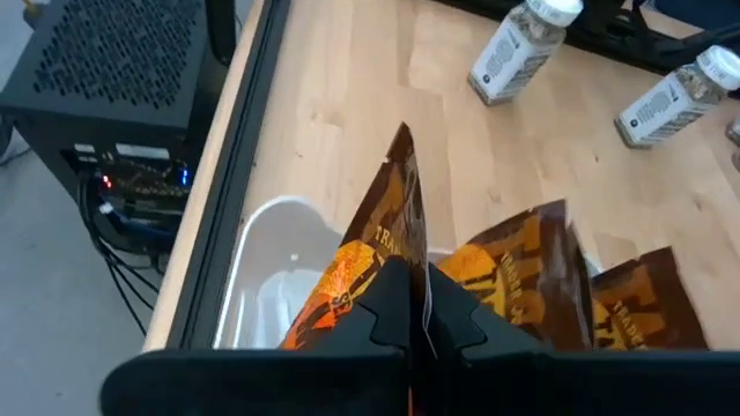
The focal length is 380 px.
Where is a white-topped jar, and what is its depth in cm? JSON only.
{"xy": [527, 38], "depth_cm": 31.5}
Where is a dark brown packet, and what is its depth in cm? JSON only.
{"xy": [645, 319], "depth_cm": 16.3}
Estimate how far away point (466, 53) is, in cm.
40.8
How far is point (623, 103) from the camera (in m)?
0.458
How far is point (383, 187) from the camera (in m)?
0.121
